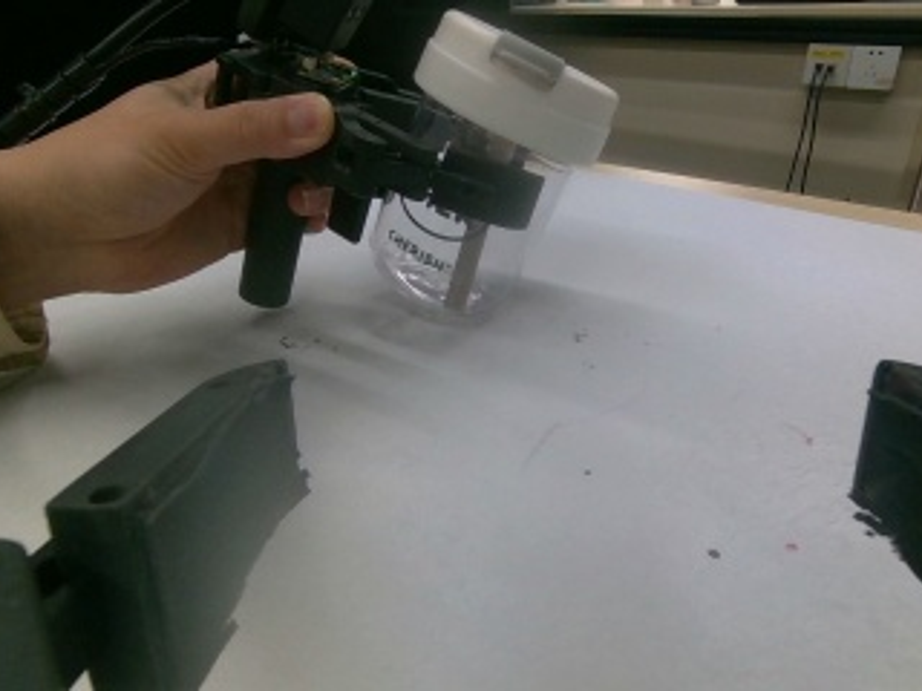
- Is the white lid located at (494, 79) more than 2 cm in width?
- yes
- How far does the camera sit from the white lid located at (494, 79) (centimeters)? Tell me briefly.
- From the viewpoint of this photo, the white lid located at (494, 79) is 22.2 cm away.
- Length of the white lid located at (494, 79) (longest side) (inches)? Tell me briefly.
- The longest side of the white lid located at (494, 79) is approximately 3.0 in.
